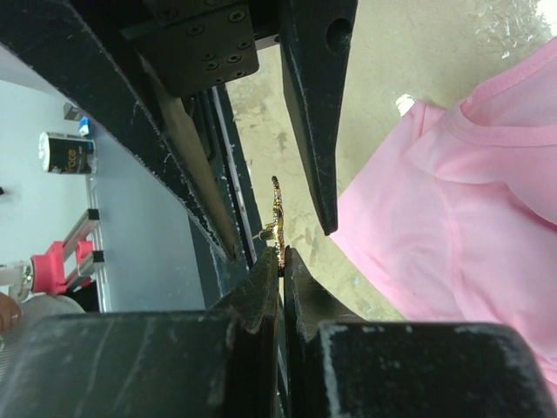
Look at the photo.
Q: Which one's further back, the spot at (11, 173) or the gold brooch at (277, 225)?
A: My answer is the spot at (11, 173).
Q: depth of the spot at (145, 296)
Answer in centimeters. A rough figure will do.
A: About 65 cm from the camera.
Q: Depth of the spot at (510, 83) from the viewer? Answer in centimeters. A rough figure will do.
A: 24 cm.
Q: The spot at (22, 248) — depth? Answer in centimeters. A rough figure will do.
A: That's 201 cm.
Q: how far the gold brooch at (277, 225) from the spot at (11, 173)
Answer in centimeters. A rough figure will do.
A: About 258 cm.
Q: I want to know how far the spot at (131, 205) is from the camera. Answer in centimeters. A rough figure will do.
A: Estimated at 71 cm.
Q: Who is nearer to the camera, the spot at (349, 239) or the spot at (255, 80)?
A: The nearer one is the spot at (349, 239).
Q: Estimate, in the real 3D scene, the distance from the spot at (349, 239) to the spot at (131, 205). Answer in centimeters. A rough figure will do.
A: My estimate is 53 cm.
